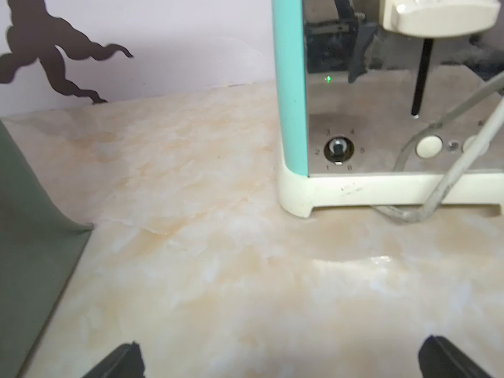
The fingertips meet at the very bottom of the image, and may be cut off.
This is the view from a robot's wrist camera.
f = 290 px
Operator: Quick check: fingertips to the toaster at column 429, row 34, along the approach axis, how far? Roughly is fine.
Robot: 9 centimeters.
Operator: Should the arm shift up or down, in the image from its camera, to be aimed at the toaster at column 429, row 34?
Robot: Up.
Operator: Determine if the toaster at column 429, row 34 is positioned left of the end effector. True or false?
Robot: False.
